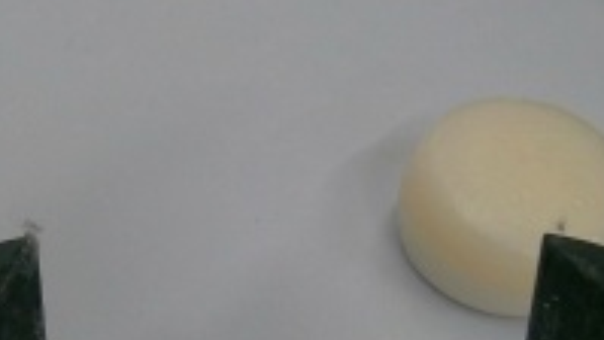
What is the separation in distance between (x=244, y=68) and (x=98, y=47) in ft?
0.20

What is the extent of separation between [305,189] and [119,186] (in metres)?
0.06

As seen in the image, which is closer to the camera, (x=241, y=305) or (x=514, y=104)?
(x=241, y=305)

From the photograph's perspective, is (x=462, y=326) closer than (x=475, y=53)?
Yes

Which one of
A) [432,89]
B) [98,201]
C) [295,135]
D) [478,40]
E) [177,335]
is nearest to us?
[177,335]

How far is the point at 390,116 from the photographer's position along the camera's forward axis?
0.26 metres

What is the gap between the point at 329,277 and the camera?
20.6 cm

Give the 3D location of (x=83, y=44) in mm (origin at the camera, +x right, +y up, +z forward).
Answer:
(-89, 51, 263)

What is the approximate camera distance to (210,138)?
0.24 metres

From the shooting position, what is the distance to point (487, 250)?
0.19 metres

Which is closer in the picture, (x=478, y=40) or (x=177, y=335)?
(x=177, y=335)

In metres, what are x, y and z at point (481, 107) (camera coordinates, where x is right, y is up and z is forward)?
(0.054, 0.019, 0.215)

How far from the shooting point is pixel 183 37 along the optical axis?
273 millimetres

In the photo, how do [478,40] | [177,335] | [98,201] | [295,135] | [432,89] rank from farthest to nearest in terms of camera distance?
1. [478,40]
2. [432,89]
3. [295,135]
4. [98,201]
5. [177,335]

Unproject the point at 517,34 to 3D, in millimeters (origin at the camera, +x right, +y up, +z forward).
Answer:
(89, 56, 297)

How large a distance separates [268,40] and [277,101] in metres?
0.04

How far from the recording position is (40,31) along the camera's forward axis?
266 mm

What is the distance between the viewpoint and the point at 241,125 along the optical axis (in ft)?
0.80

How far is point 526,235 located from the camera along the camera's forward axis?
0.19m

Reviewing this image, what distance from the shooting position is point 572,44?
29.7cm

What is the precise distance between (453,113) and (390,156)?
0.117 ft

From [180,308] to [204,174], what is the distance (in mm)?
53

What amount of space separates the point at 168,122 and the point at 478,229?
11.6 cm
